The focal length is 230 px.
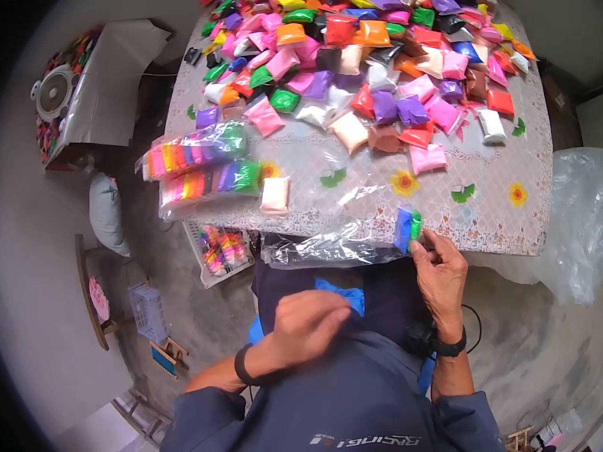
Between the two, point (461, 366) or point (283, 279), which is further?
point (283, 279)

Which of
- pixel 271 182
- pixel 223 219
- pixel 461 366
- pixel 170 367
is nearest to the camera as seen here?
pixel 461 366

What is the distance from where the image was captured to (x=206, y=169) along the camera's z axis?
0.43 meters

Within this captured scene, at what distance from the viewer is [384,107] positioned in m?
0.32

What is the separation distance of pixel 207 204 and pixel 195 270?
0.97m

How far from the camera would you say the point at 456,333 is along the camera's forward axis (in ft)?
0.82

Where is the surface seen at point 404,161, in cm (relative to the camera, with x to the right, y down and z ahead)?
(17.1, -10.9, 35.4)

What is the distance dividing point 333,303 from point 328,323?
2.6cm

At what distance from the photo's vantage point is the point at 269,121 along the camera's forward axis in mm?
401

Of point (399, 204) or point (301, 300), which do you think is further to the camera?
point (399, 204)

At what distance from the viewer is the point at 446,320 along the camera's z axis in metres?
0.25

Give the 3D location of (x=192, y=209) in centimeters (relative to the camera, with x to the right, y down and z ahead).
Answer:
(-25.3, -3.8, 49.3)

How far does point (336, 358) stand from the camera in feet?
1.18

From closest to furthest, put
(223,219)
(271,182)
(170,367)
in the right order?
(271,182)
(223,219)
(170,367)

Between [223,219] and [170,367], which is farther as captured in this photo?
[170,367]

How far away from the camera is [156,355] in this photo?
1.27 m

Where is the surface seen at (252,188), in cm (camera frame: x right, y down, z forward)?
(-8.9, -6.7, 41.3)

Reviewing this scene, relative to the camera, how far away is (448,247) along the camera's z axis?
0.28m

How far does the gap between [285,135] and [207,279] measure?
2.978 feet

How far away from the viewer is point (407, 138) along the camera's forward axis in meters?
0.33

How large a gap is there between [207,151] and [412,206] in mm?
371

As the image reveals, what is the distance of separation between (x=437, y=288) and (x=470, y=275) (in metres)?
0.81

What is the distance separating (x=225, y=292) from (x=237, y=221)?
0.91m
